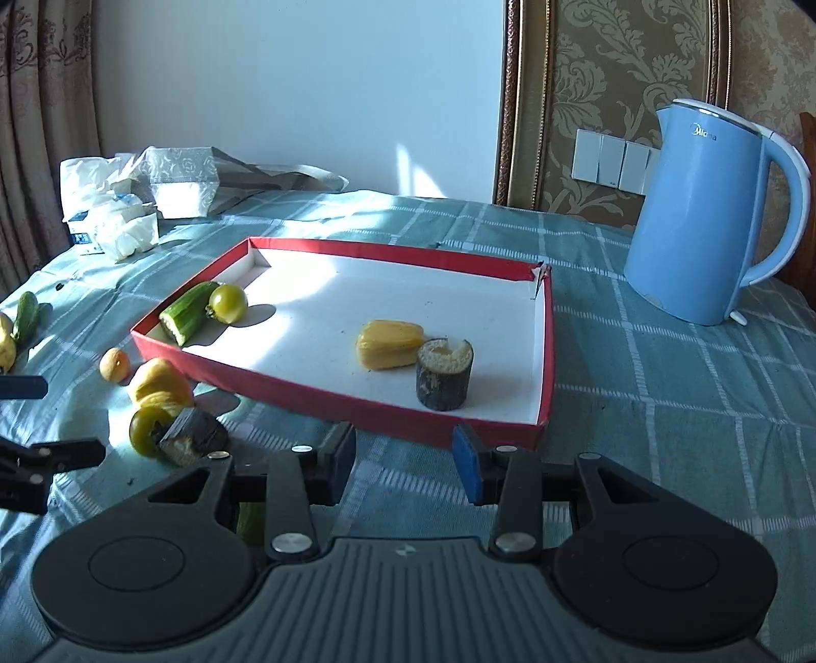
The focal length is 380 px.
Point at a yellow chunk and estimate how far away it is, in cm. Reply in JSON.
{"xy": [386, 343], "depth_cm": 25.9}
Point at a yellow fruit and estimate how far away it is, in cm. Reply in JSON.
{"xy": [115, 366], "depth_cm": 24.6}
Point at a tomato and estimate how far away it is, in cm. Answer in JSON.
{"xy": [228, 307], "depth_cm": 29.8}
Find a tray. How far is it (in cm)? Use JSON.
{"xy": [290, 355], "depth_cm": 28.3}
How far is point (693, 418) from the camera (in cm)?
22.7
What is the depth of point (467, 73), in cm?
55.9
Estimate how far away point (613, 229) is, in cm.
51.1
